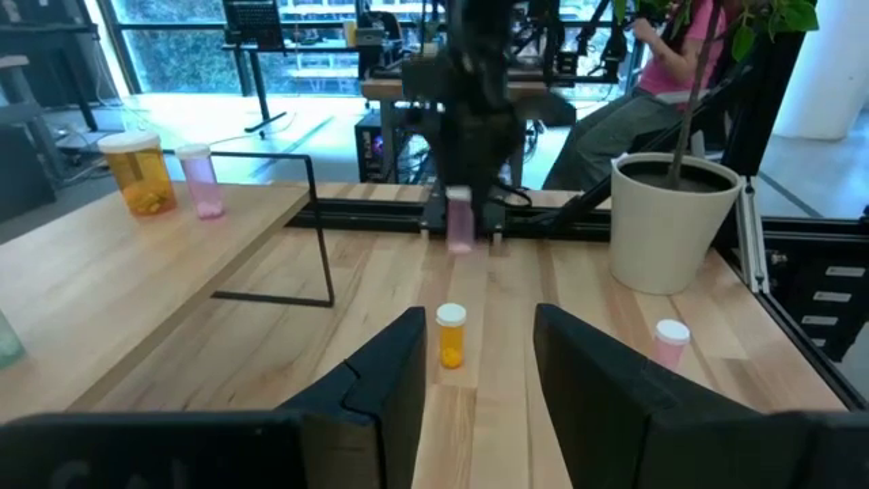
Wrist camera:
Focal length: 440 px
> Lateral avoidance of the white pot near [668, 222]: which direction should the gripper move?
Left
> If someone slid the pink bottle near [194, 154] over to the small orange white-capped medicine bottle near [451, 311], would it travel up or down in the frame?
Down
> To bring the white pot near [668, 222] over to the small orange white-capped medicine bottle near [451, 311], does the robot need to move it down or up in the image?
Down
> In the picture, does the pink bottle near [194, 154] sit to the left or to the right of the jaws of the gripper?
Left
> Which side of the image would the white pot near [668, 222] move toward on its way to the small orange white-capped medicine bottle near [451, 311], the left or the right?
Left
